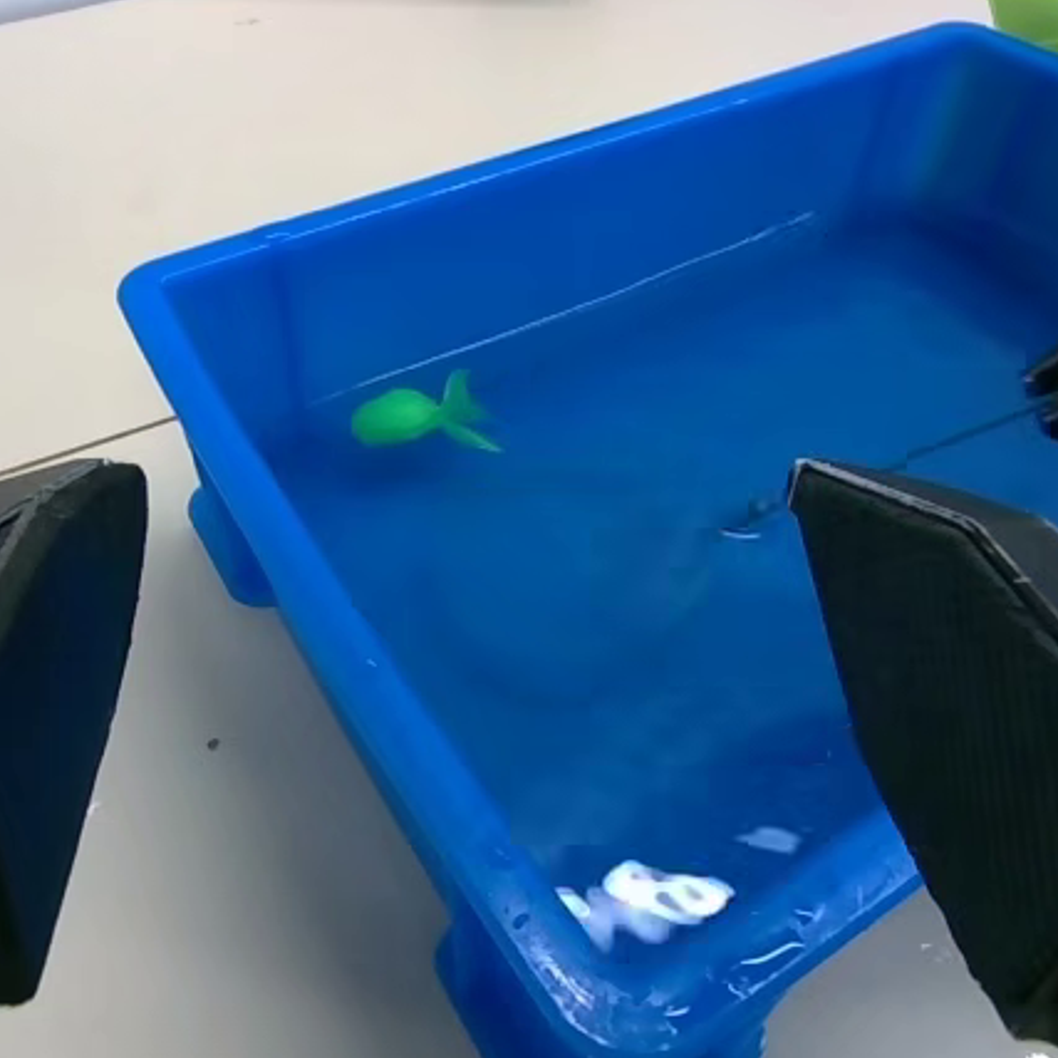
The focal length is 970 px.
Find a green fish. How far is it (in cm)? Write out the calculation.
Location: (400, 415)
Opposite edges: (363, 404), (484, 411)
Size in pixels = √((484 − 363)² + (411 − 404)²) = 121 px
Real size ≈ 3.5 cm
Distance = focal length × real size / size in pixels = 970 × 3.5 / 121 = 28.1 cm
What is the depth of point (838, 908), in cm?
12.2
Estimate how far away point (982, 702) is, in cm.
6.9
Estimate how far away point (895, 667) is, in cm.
8.0
